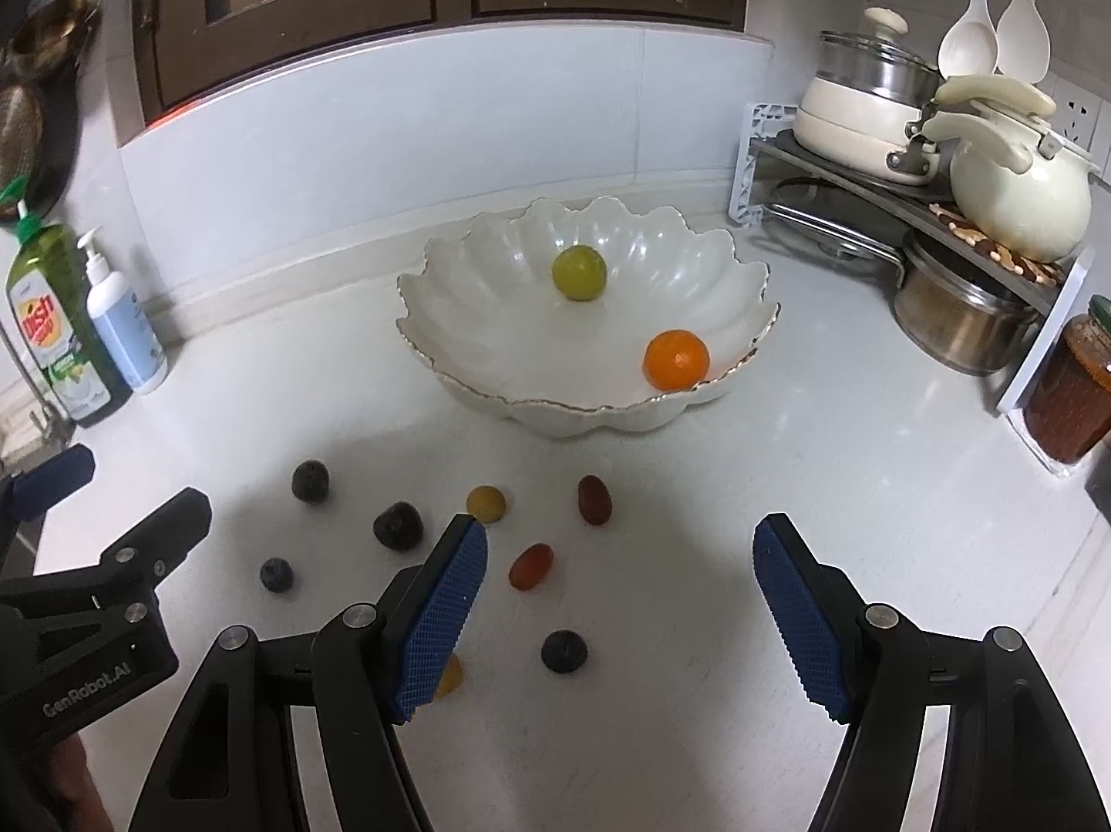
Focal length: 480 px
The green fruit at (x=580, y=273) has a width of 46 mm.
Going straight from the orange fruit at (x=675, y=360) to the white scalloped bowl at (x=542, y=360) covers 106 mm.
The camera is separated from the dark round berry at (x=563, y=652) by 200 mm.
